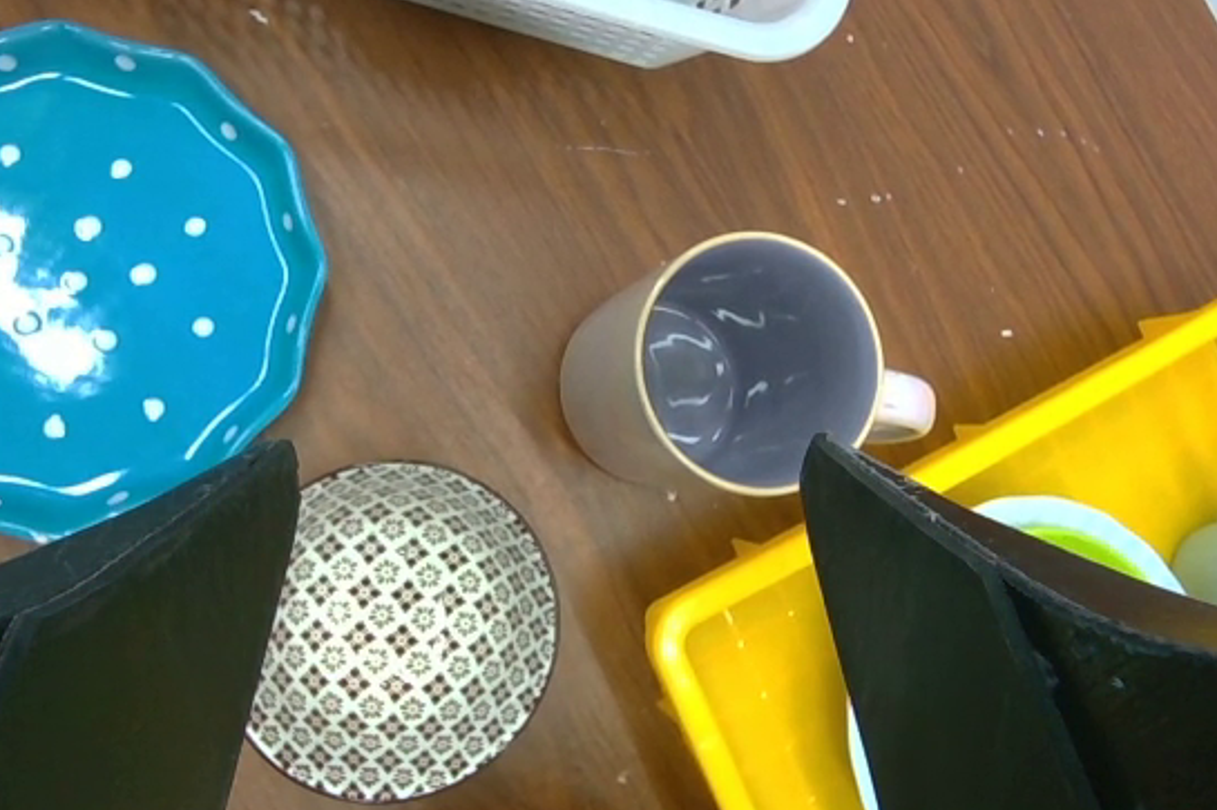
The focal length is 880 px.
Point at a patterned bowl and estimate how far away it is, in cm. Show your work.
Location: (411, 652)
Edges: (376, 801), (453, 471)
Size in pixels = sqrt((453 - 376)^2 + (801 - 471)^2) = 339 px
Real size ≈ 11.4 cm
Depth = focal length * real size / size in pixels = 880 * 11.4 / 339 = 29.6 cm
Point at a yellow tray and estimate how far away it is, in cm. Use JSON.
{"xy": [1142, 438], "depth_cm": 44.5}
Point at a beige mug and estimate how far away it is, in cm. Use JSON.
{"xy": [708, 371], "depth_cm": 38.8}
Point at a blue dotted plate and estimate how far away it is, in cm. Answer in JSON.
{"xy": [74, 262], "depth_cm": 34.3}
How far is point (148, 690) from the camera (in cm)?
9.5
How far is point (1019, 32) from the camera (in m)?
0.462
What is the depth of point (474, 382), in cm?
38.0
